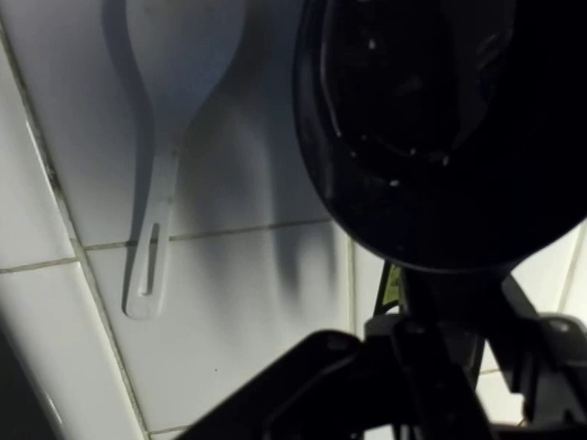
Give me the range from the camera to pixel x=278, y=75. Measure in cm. 18.9
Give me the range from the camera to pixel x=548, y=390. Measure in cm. 10.6
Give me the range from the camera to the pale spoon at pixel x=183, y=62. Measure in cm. 17.7
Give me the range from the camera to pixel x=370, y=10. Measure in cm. 15.5
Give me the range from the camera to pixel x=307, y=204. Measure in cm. 21.8
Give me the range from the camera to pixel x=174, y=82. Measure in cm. 18.0
